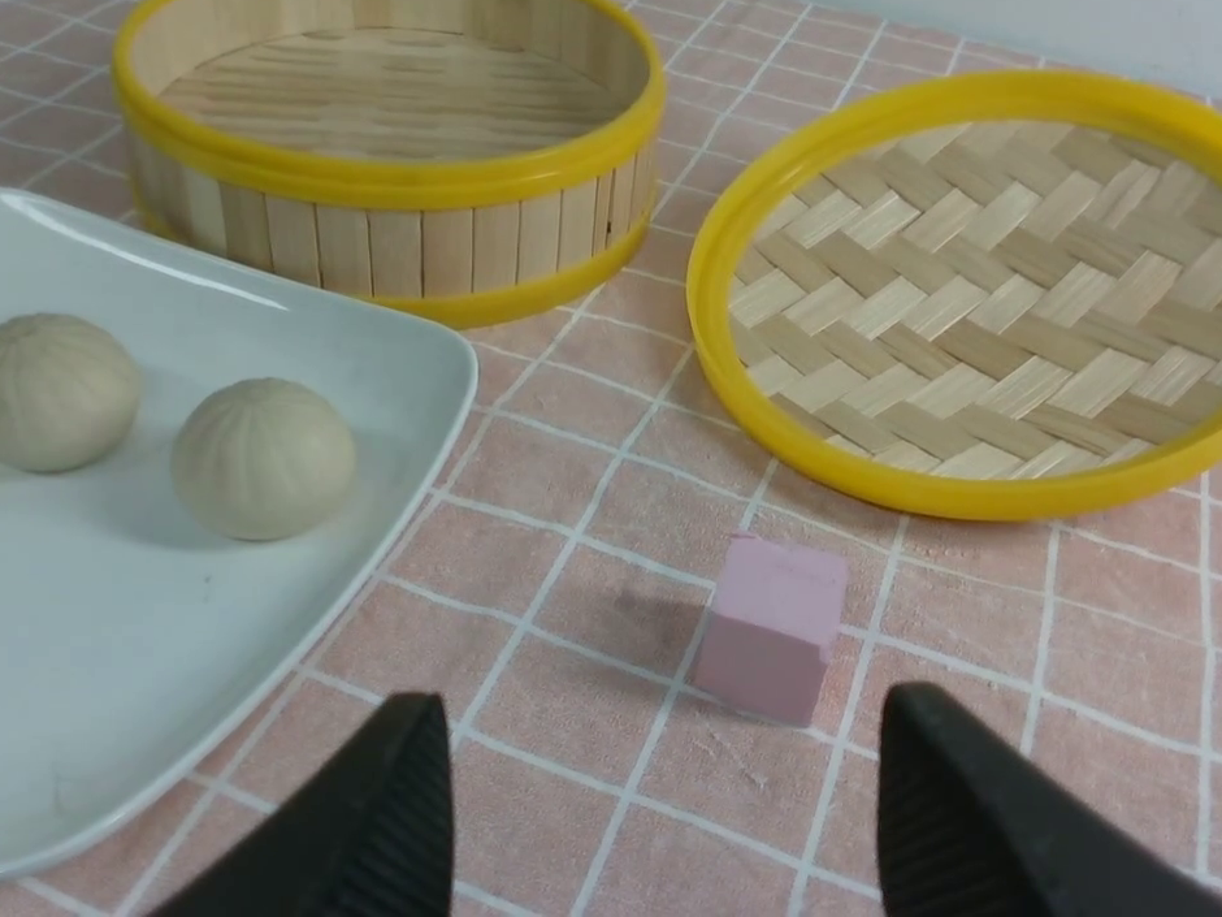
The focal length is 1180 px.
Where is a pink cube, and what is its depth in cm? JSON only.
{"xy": [778, 602], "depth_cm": 31.6}
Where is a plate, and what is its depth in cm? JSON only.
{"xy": [1014, 264], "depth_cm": 46.8}
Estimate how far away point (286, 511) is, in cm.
34.3
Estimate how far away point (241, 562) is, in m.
0.35
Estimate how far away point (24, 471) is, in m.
0.37
